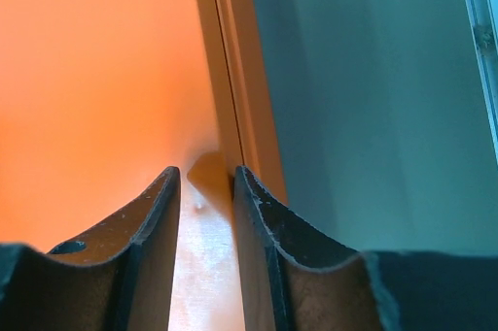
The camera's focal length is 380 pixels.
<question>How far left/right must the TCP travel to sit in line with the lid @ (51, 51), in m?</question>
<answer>0.074 metres left.</answer>
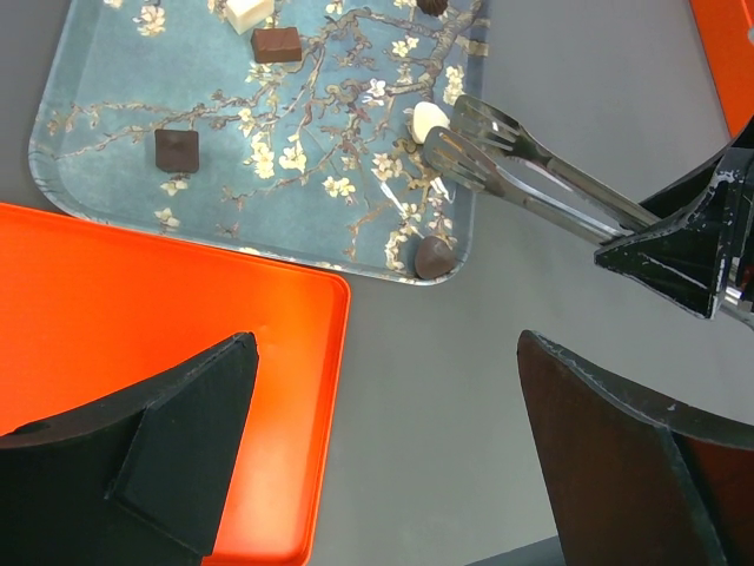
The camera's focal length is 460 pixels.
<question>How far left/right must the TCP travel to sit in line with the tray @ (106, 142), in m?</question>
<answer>0.189 metres left.</answer>
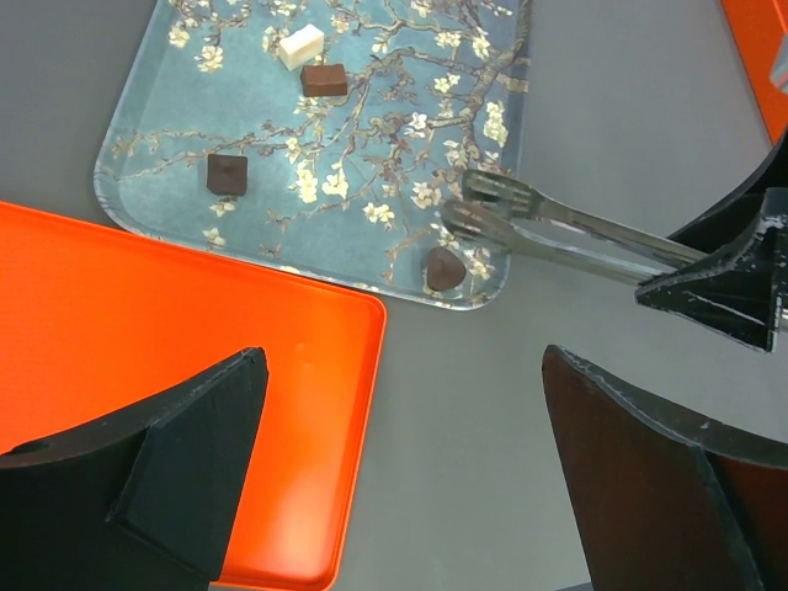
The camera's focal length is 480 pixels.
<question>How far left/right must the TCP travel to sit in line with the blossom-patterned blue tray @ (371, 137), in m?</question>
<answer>0.027 metres left.</answer>
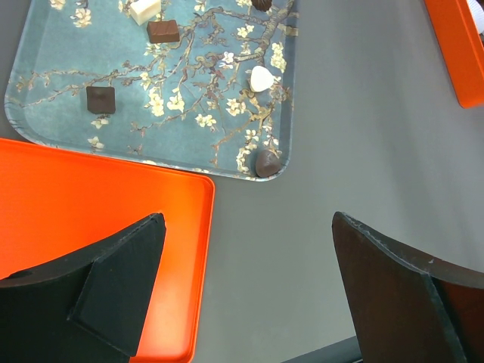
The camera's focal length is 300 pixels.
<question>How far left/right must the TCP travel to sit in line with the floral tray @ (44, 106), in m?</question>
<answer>0.211 metres left.</answer>
